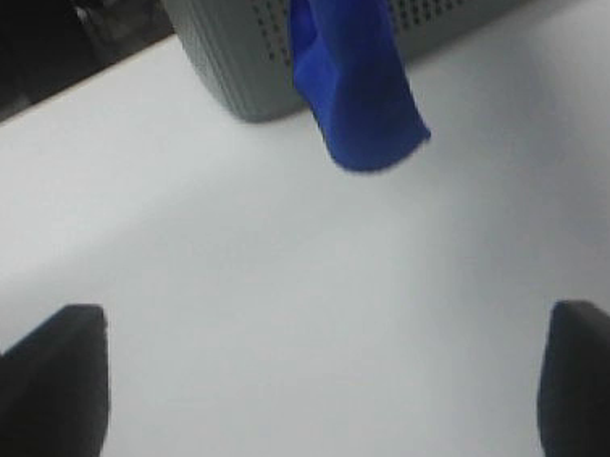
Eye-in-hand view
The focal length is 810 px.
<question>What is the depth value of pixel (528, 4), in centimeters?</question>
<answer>55.5</answer>
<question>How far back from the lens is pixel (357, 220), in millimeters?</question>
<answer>471</answer>
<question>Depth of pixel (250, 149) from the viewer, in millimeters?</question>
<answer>540</answer>
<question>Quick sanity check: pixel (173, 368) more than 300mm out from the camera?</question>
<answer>Yes.</answer>
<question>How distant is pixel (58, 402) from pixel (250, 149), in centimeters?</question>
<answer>44.4</answer>
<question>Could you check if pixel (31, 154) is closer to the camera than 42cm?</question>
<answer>No.</answer>
